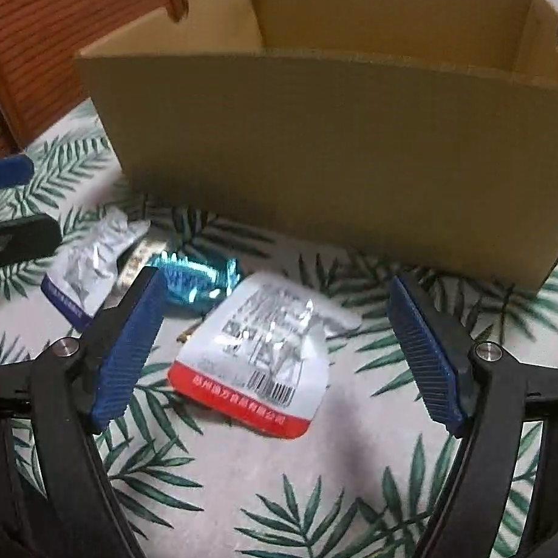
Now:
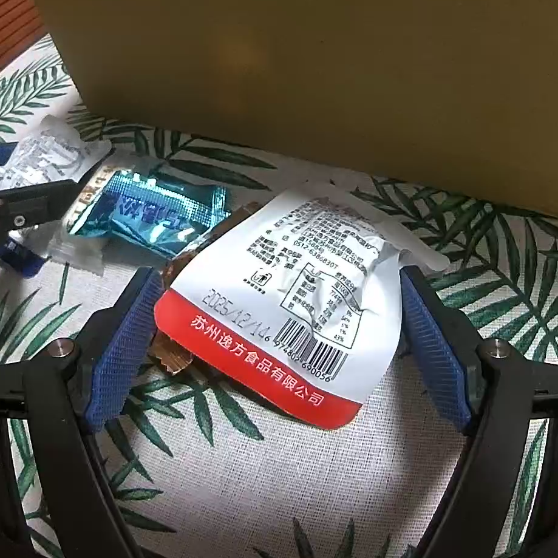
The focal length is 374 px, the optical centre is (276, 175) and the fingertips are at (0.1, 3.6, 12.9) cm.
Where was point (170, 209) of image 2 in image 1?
[200, 277]
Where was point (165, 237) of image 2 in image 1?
[199, 296]
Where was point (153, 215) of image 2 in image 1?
[189, 283]
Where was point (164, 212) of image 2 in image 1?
[196, 279]
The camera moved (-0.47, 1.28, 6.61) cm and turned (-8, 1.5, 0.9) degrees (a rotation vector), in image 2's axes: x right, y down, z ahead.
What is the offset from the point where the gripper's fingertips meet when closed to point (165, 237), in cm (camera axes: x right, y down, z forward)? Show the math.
Same point in image 1: (199, 296)
Lens distortion: small
Without the rotation = (199, 296) rotated by (8, -1.5, -0.9) degrees = (193, 242)
Parallax in x = 193 − 165 = 28 px
Pixels from centre = 193 − 276 = -83 px
Depth = (focal length × move right − pixels from centre × move ahead) ÷ parallax = (374 × (-0.47) − (-83) × 6.61) ÷ 28 = (-175.78 − (-548.63)) ÷ 28 = 372.85 ÷ 28 = 13.3 cm
Right of the camera ≈ -4.1 cm
Down from the camera ≈ 2.3 cm
From the fingertips = (right, down, depth) − fingertips = (-4.1, 2.3, 13.3) − (0.1, 3.6, 12.9) = (-4.2, -1.3, 0.4) cm
Would the fingertips close on that exact spot? maybe
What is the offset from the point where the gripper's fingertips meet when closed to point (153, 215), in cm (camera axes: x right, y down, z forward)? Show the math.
Same point in image 1: (189, 283)
Lens distortion: small
Without the rotation = (189, 283) rotated by (8, -1.5, -0.9) degrees = (183, 230)
Parallax in x = 183 − 153 = 30 px
Pixels from centre = 183 − 276 = -93 px
Depth = (focal length × move right − pixels from centre × move ahead) ÷ parallax = (374 × (-0.47) − (-93) × 6.61) ÷ 30 = (-175.78 − (-614.73)) ÷ 30 = 438.95 ÷ 30 = 14.6 cm
Right of the camera ≈ -5.0 cm
Down from the camera ≈ 1.6 cm
From the fingertips = (right, down, depth) − fingertips = (-5.0, 1.6, 14.6) − (0.1, 3.6, 12.9) = (-5.1, -2.0, 1.7) cm
Would the fingertips close on that exact spot? no
